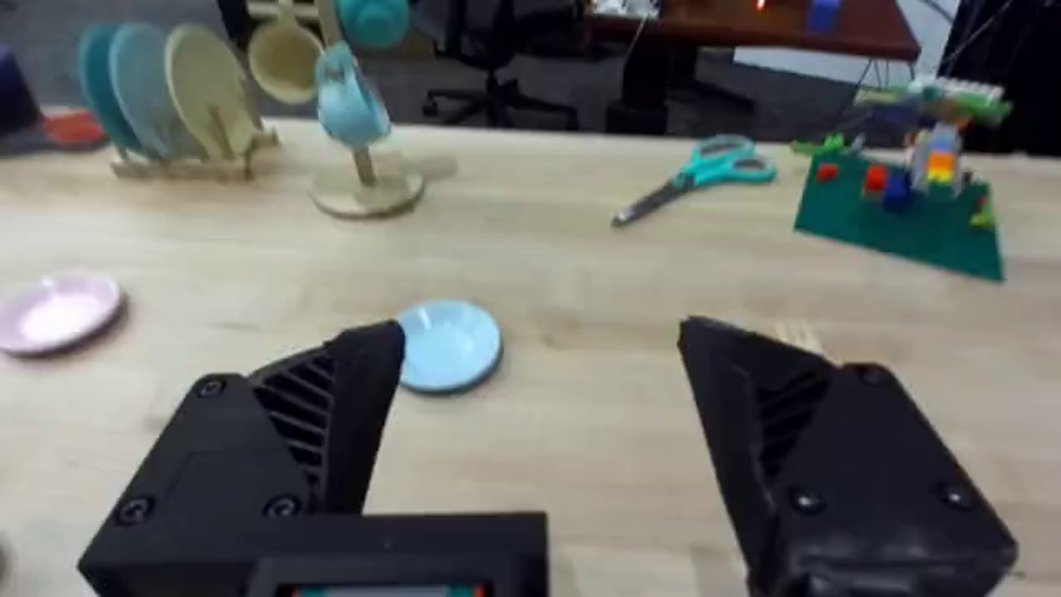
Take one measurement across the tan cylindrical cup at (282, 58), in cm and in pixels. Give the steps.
True size ≈ 5.6 cm
Edges: (254, 77), (315, 37)
Apparent size = √((315 − 254)² + (77 − 37)²) = 73 px
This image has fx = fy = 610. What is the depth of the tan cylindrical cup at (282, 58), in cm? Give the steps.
Distance = focal length × true size / apparent size = 610 × 5.6 / 73 = 46.8 cm
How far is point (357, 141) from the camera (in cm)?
47.6
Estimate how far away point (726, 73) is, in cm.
287.2
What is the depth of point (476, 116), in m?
2.508
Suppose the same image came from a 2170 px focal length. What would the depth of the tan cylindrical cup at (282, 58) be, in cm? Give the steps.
Distance = focal length × true size / apparent size = 2170 × 5.6 / 73 = 166.5 cm
